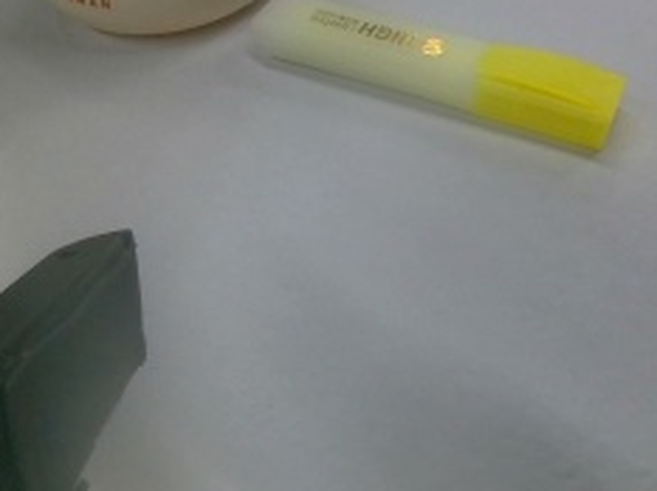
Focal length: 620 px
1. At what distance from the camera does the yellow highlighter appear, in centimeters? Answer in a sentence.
The yellow highlighter has a depth from the camera of 18.2cm.
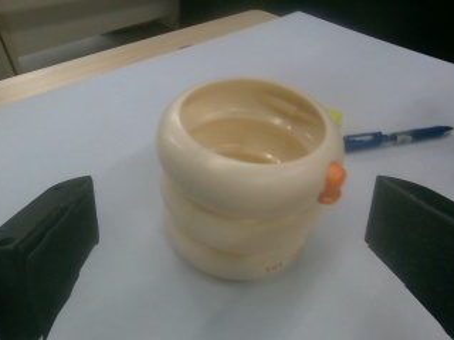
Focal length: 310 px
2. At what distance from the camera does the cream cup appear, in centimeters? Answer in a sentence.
The cream cup has a depth from the camera of 13.6cm.
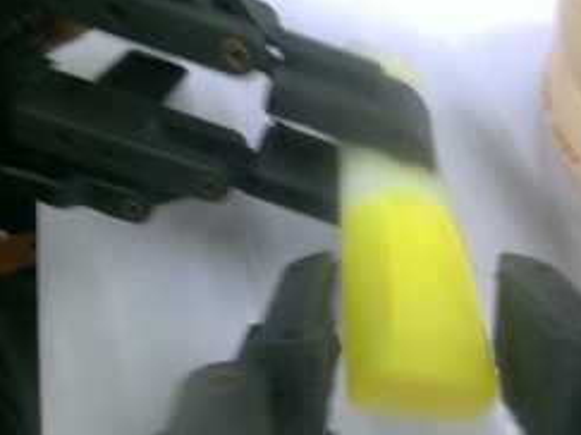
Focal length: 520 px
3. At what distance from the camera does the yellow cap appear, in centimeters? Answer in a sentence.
The yellow cap has a depth from the camera of 8.2cm.
